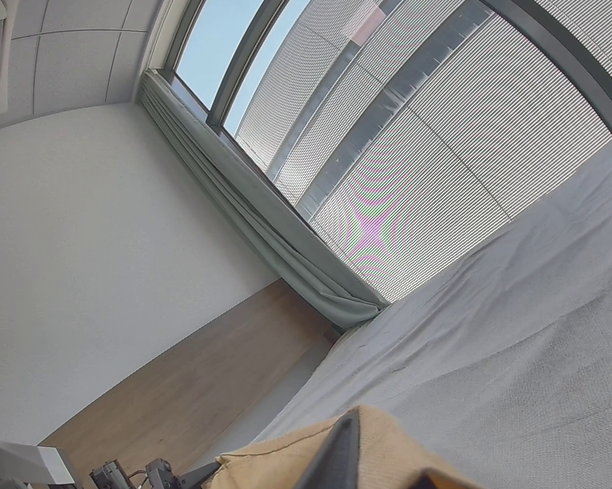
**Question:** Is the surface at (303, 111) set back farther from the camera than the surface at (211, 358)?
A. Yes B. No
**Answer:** A

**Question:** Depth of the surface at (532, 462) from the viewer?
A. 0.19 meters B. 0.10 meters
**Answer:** B

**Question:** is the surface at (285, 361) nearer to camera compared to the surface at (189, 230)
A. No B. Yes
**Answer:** B

